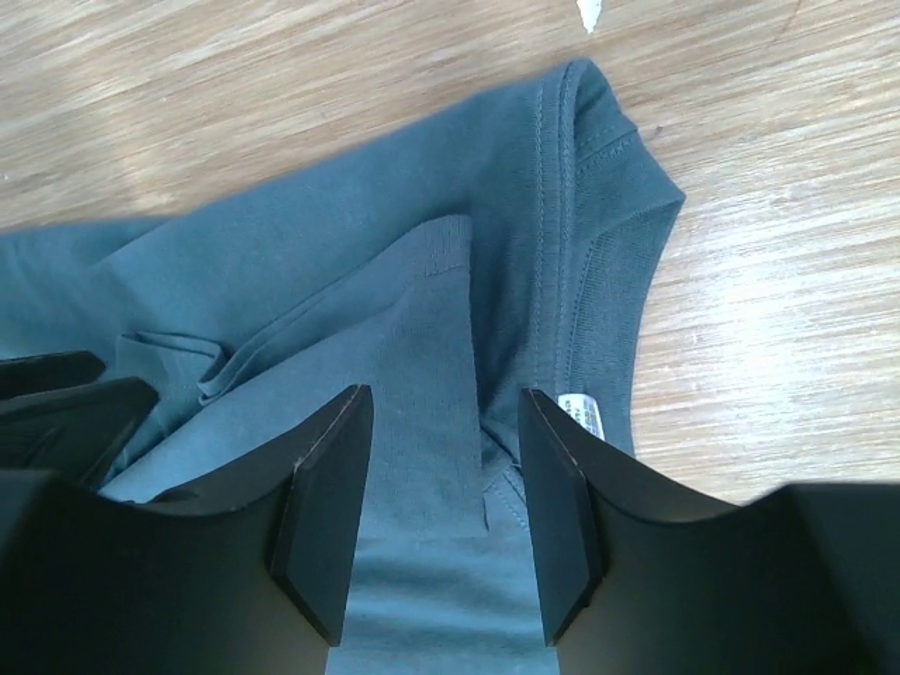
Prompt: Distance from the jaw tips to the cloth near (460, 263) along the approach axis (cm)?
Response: about 4.2cm

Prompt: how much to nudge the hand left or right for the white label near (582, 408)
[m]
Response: 0.048m right

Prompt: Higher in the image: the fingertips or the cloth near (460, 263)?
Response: the cloth near (460, 263)

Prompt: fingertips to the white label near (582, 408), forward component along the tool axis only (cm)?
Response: about 2.2cm

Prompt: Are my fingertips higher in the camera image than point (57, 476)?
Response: yep

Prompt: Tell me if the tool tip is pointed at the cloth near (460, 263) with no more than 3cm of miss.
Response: yep

